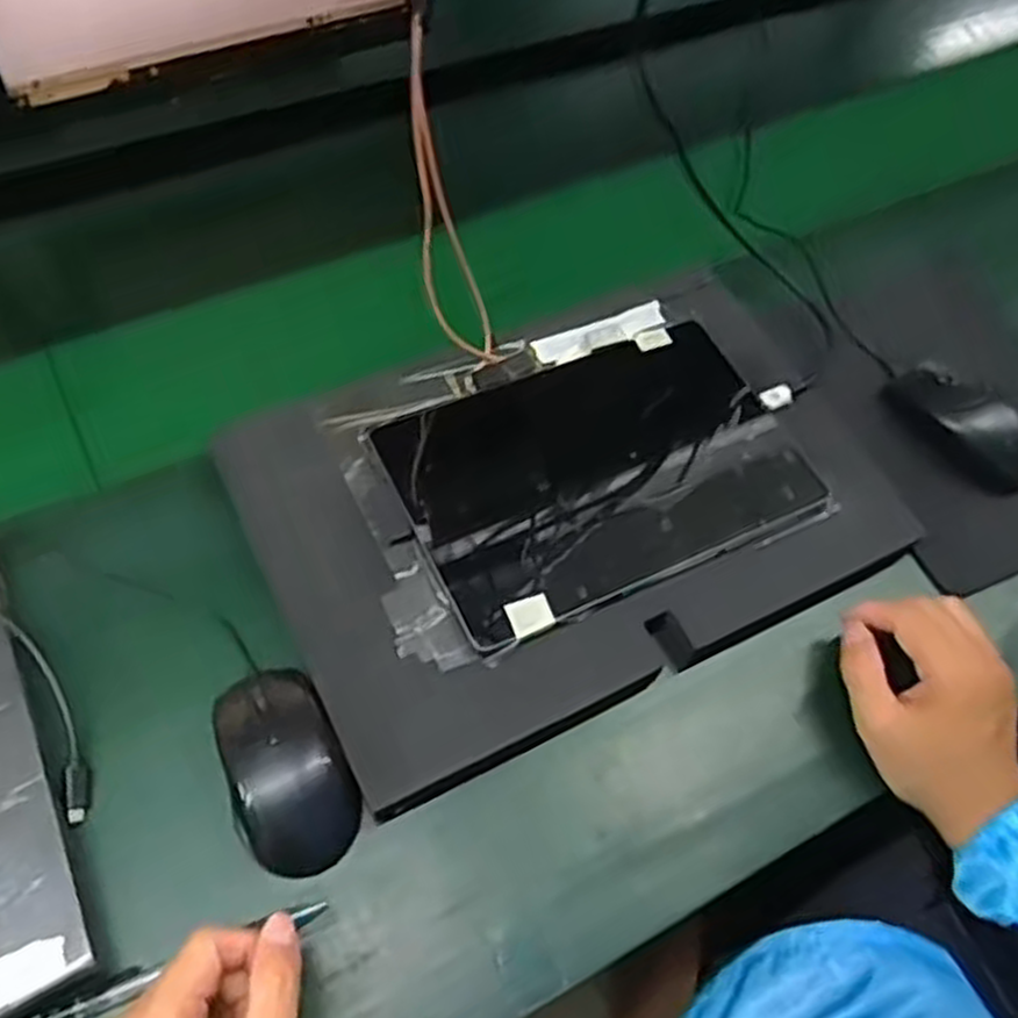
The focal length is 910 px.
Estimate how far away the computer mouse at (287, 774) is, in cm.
49.5
